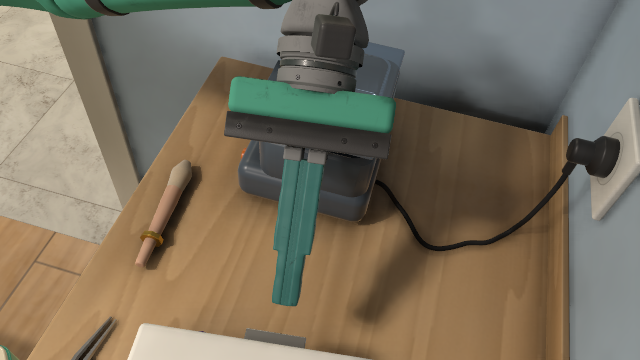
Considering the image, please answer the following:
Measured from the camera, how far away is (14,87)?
187.4 centimetres

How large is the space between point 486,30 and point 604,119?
19.9 cm

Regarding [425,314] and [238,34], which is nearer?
[425,314]

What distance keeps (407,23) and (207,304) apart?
438mm

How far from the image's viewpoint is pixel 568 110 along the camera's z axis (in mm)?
704

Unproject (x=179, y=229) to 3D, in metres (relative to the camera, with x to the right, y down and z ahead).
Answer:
(-0.155, 0.055, 0.601)

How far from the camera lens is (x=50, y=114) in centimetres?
180.6

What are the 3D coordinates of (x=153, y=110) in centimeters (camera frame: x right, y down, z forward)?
(-30.6, -12.8, 100.3)

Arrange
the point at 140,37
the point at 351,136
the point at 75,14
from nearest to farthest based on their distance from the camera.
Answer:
the point at 351,136
the point at 75,14
the point at 140,37

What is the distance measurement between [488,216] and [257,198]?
0.27m

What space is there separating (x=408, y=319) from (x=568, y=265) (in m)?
0.17

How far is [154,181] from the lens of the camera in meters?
0.64

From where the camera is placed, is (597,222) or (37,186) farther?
(37,186)

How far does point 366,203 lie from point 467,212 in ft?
0.44

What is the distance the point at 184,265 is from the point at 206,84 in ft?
0.93

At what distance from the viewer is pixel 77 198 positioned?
1.60 metres

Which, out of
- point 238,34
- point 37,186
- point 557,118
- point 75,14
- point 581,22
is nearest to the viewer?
point 75,14

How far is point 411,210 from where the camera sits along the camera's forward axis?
25.10 inches

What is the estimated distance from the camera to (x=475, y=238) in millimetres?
619

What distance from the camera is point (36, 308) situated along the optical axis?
1387mm

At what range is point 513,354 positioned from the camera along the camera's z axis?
1.759ft

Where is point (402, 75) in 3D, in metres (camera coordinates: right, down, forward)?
(0.119, -0.151, 0.786)

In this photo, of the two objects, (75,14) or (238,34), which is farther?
(238,34)
